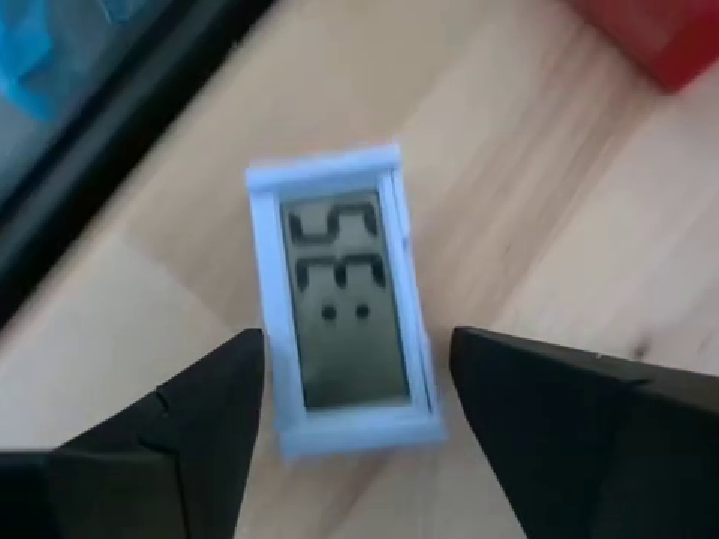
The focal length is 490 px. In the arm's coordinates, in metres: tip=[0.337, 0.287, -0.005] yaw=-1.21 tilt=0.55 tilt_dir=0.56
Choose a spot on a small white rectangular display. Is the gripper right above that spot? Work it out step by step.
Small white rectangular display: pixel (348, 318)
Where the gripper would land: (366, 351)
Error right in the image ≈ -0.003 m
Error up in the image ≈ 0.008 m
Image right, in the arm's axes = (cos(yaw), sin(yaw)) = (cos(-1.21), sin(-1.21)) = (0.353, -0.936)
Image up, in the arm's axes = (-sin(yaw), cos(yaw)) = (0.936, 0.353)
Move = error right * image right + error up * image up = -0.003 * (0.353, -0.936) + 0.008 * (0.936, 0.353) = (0.006, 0.006) m
Target = tip + move = (0.337, 0.287) + (0.006, 0.006) = (0.343, 0.293) m
Length of the move = sqrt(0.006^2 + 0.006^2) = 0.008 m
Lined up (within 0.02 m)? 0.008 < 0.02, so yes
